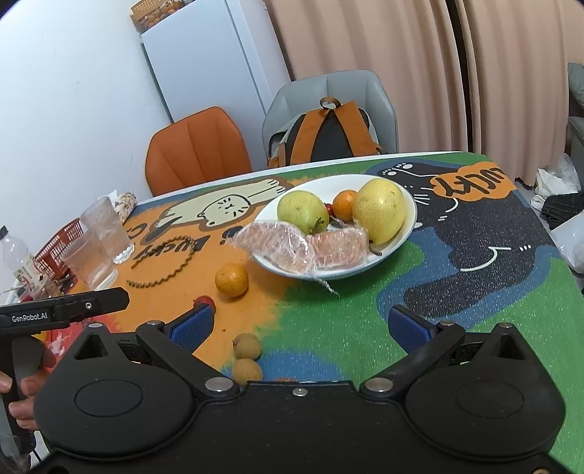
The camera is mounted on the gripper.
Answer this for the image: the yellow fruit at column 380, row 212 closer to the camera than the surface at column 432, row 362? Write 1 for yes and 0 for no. 0
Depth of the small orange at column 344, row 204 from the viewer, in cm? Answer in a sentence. The small orange at column 344, row 204 sits 33.0 cm from the camera.
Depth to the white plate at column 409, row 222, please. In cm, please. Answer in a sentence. The depth of the white plate at column 409, row 222 is 27.9 cm.
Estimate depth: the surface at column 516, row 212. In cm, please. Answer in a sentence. Relative to the camera, the surface at column 516, row 212 sits at a depth of 28.3 cm.
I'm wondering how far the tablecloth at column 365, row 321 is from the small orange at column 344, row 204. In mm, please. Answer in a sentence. The small orange at column 344, row 204 and the tablecloth at column 365, row 321 sit about 149 mm from each other.
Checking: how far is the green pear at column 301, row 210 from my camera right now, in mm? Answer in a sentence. In this image, the depth of the green pear at column 301, row 210 is roughly 311 mm.
